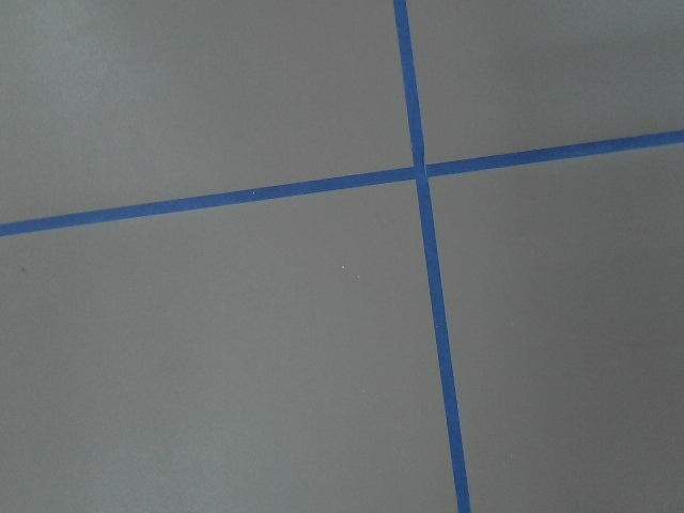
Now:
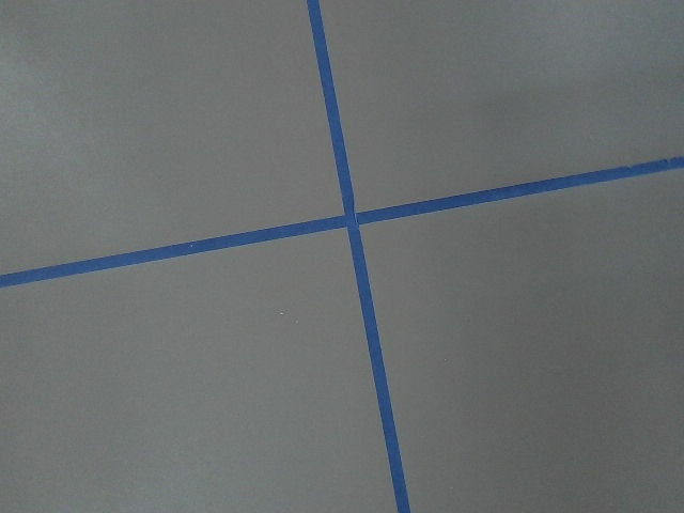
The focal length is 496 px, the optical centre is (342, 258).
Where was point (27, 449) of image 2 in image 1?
[85, 389]
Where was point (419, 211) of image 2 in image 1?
[493, 165]
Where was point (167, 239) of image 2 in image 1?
[229, 185]
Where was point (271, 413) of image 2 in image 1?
[329, 367]
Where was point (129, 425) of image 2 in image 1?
[186, 371]
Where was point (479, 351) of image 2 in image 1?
[549, 315]
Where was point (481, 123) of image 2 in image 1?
[566, 72]
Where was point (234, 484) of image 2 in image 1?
[288, 436]
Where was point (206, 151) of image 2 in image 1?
[272, 94]
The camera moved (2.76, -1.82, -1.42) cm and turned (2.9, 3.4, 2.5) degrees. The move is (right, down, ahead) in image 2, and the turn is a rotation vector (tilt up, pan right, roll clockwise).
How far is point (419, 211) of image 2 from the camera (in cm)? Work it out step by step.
In image 1: (493, 165)
Lens distortion: small
With the camera's turn undone = (493, 165) rotated by (-2.9, -3.4, -2.5) degrees = (457, 186)
Disparity in x = 457 - 419 = 38 px
Pixels from centre = 457 - 342 = 115 px
Depth = (focal length * move right - pixels from centre * move ahead) / disparity = (496 * 2.76 - 115 * (-1.42)) / 38 = (1368.96 - (-163.3)) / 38 = 1532.26 / 38 = 40.3 cm
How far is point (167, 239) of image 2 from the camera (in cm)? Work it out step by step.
In image 1: (229, 185)
Lens distortion: small
With the camera's turn undone = (229, 185) rotated by (-2.9, -3.4, -2.5) degrees = (196, 215)
Disparity in x = 196 - 167 = 29 px
Pixels from centre = 196 - 342 = -146 px
Depth = (focal length * move right - pixels from centre * move ahead) / disparity = (496 * 2.76 - (-146) * (-1.42)) / 29 = (1368.96 - 207.32) / 29 = 1161.64 / 29 = 40.1 cm
